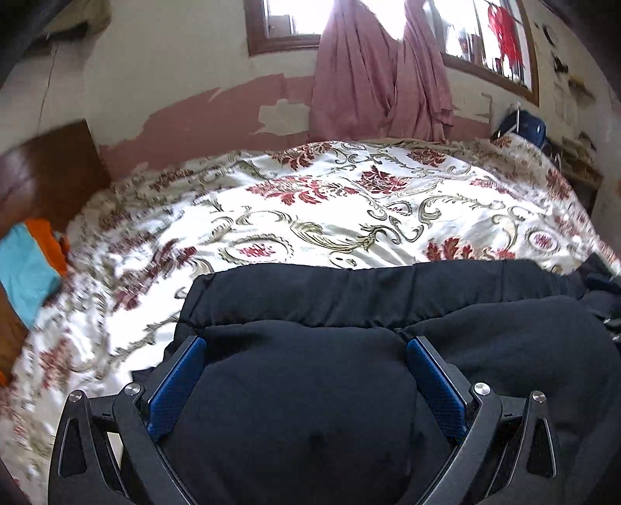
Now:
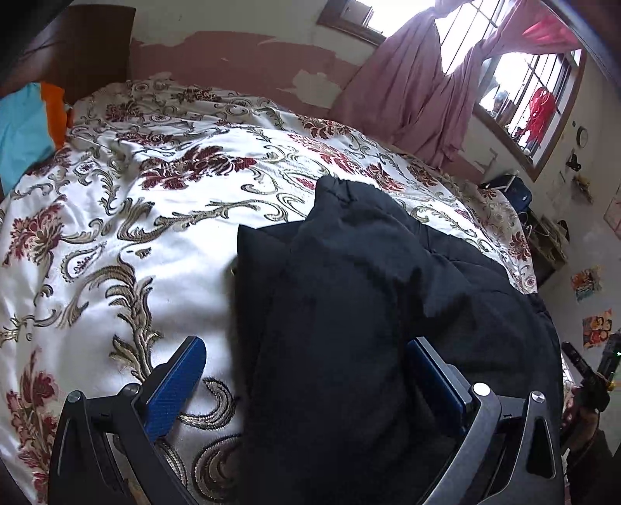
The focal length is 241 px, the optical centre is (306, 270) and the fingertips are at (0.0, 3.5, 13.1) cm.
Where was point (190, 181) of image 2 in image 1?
[142, 296]
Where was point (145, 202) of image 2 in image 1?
[108, 334]
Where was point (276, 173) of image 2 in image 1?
[215, 255]
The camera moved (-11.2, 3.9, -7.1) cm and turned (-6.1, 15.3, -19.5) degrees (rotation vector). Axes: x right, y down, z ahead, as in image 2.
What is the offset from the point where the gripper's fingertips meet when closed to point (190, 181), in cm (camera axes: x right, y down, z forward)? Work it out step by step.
Same point in image 1: (142, 296)
Lens distortion: too large to triangulate
Estimated depth ≈ 25.2 cm
Right of the camera ≈ -14.0 cm
Down from the camera ≈ -10.7 cm
From the fingertips = (right, down, depth) - fingertips = (-14.0, -10.7, 25.2) - (0.0, 3.5, 13.1) = (-14.0, -14.2, 12.1) cm
Is that point where the fingertips would close? no
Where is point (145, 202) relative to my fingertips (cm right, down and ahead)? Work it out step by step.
Same point in image 1: (108, 334)
Lens distortion: too large to triangulate
Estimated depth ≈ 20.2 cm
Right of the camera ≈ -16.7 cm
Down from the camera ≈ -7.1 cm
From the fingertips = (right, down, depth) - fingertips = (-16.7, -7.1, 20.2) - (0.0, 3.5, 13.1) = (-16.7, -10.6, 7.1) cm
Is that point where the fingertips would close? no
